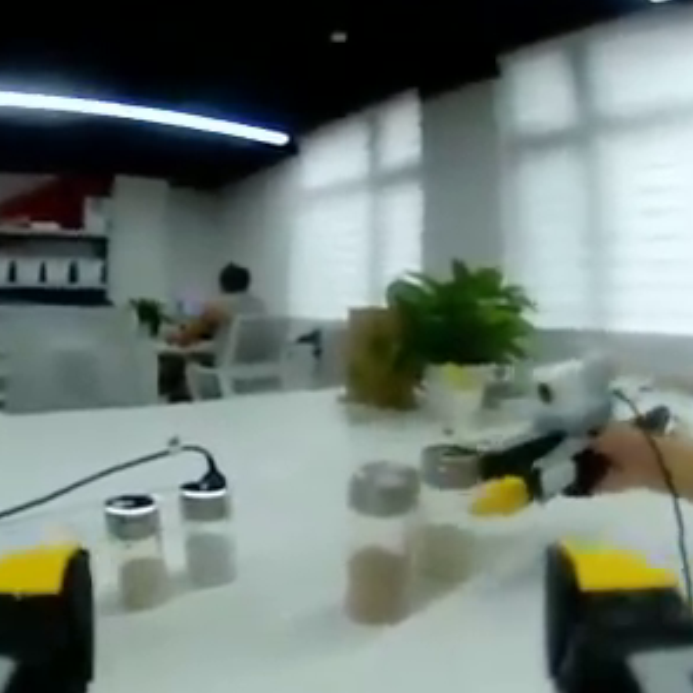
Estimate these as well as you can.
[request] Is the breadth of the potted plant @ (466,325) smaller than 700 mm?
[a] Yes
[b] No
[reply] [a]
[request] What's the distance between the bottle @ (384,489) and the potted plant @ (466,325)?
[a] 1358 mm
[b] 779 mm
[reply] [b]
[request] Say which is more distant from the camera: the bottle @ (384,489) or the potted plant @ (466,325).
[a] the bottle
[b] the potted plant
[reply] [b]
